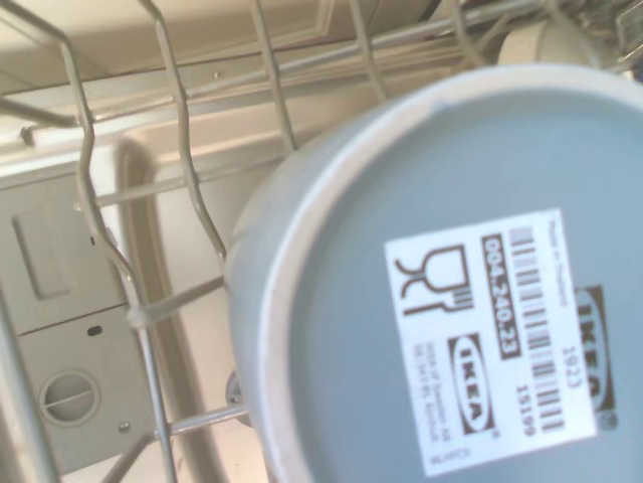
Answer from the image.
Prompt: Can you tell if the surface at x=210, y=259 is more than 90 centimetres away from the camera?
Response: No

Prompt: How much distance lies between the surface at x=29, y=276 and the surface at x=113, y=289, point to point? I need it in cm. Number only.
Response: 5.3

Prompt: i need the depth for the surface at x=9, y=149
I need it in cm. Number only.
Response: 40.8

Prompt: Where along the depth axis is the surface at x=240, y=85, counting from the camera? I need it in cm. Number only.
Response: 46.2

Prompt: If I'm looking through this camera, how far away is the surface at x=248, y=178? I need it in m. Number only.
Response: 0.485

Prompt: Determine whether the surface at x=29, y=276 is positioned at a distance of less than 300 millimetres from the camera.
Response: No

